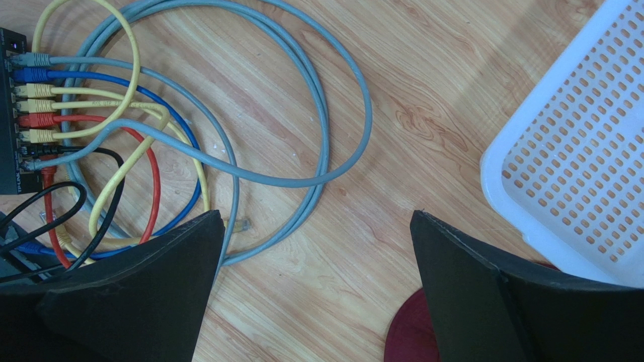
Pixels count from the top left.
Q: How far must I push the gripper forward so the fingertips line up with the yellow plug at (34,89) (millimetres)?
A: Still 181mm.
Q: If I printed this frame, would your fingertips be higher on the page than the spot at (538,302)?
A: Yes.
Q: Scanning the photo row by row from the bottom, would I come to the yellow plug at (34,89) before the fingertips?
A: No.
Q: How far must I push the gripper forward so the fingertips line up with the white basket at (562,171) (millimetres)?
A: Still 132mm.
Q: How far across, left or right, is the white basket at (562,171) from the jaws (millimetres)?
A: I'd say 247mm right.
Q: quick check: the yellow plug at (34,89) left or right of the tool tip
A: The yellow plug at (34,89)? left.
